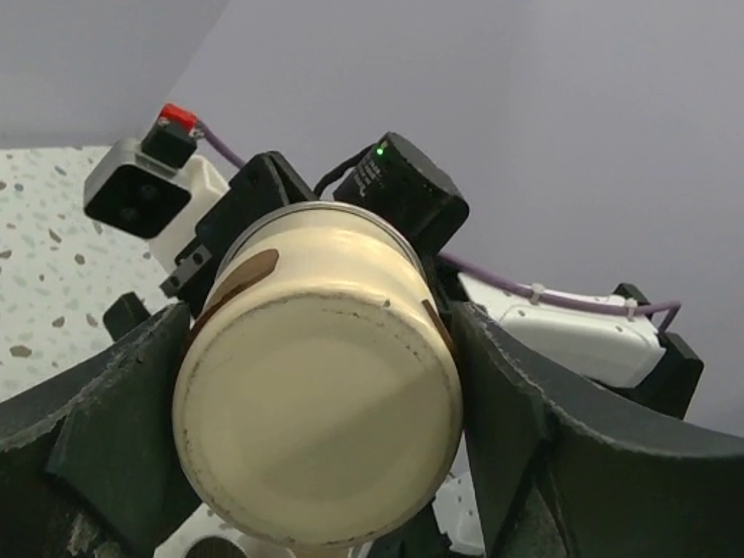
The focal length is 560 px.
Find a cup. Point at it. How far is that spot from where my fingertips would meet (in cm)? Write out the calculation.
Where the fingertips would meet: at (326, 310), depth ≈ 14.8 cm
Cup: at (320, 380), depth ≈ 11.4 cm
Ahead = object depth − fingertip depth = 11.4 − 14.8 = -3.4 cm
Right of the fingertips ≈ 0.1 cm
Down from the fingertips ≈ 0.9 cm
Distance = √(ahead² + right² + down²) = √((-3.4)² + 0.1² + 0.9²) = 3.5 cm
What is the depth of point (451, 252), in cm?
87.0
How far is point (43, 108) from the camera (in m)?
0.81
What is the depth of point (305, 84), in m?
0.92
